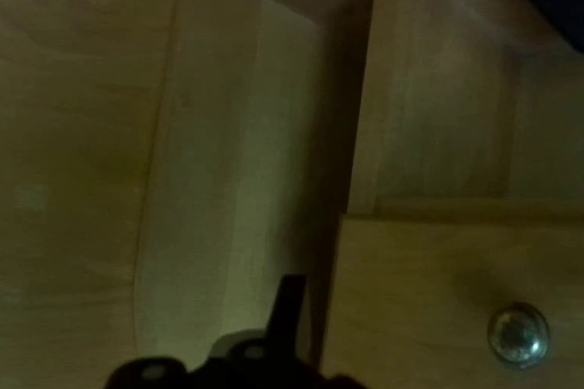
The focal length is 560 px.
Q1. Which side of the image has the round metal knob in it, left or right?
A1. Right

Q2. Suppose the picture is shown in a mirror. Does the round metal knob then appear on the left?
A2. Yes

